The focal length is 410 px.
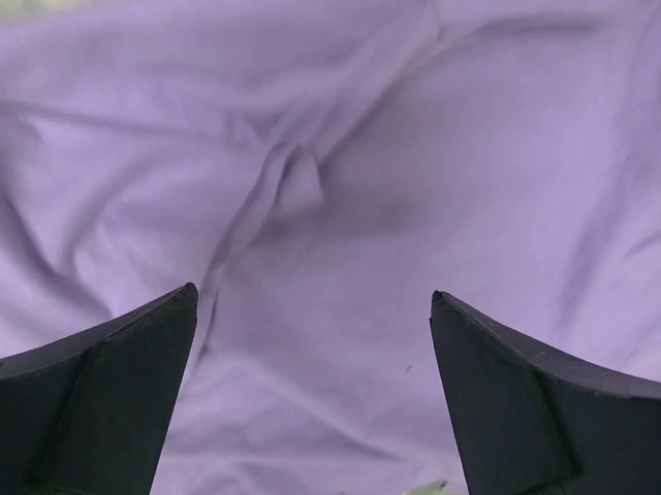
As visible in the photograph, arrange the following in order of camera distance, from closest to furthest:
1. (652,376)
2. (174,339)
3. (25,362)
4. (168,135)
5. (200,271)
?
(25,362)
(174,339)
(168,135)
(200,271)
(652,376)

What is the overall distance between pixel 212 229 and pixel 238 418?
118mm

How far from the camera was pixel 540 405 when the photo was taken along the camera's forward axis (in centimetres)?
7.2

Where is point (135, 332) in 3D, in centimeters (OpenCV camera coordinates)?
(-4.9, 2.1, 10.3)

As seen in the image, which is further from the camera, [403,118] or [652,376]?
[652,376]

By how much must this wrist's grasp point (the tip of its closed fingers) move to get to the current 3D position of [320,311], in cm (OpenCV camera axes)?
(0.1, 1.9, 9.0)

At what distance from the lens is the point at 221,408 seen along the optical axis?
240 mm

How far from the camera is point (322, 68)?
20.2 centimetres

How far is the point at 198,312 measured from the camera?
221 mm

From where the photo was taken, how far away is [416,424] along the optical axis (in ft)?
0.92

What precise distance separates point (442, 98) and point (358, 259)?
10.1 cm

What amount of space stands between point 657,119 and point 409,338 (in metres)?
0.22

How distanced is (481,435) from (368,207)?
0.15 m

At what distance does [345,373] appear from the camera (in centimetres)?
25.5

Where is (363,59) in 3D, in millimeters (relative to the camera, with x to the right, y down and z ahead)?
(17, -98, 206)

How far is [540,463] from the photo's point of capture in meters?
0.07

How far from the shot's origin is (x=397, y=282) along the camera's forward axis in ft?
0.81

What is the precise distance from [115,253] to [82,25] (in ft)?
0.34

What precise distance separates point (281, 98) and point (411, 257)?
117 mm

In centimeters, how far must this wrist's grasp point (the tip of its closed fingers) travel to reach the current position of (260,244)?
7.9

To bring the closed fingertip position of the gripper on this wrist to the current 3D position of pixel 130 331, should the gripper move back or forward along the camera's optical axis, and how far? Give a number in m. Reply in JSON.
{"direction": "back", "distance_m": 0.048}

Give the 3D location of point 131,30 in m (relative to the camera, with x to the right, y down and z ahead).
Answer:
(-0.088, -0.098, 0.178)

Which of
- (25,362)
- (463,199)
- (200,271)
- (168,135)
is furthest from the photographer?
(463,199)

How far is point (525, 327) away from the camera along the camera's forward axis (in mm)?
281

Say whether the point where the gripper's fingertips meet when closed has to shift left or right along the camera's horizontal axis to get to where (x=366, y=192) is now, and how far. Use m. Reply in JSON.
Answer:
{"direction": "right", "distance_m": 0.027}

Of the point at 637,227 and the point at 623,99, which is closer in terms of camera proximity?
the point at 623,99
